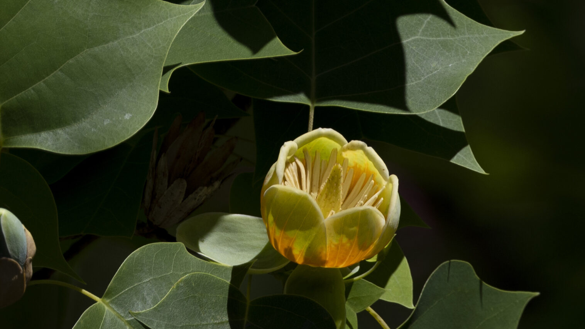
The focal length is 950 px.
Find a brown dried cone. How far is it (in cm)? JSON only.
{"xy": [185, 171], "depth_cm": 36.0}
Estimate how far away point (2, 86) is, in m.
0.294
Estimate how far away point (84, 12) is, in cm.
29.3
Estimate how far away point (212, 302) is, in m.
0.306
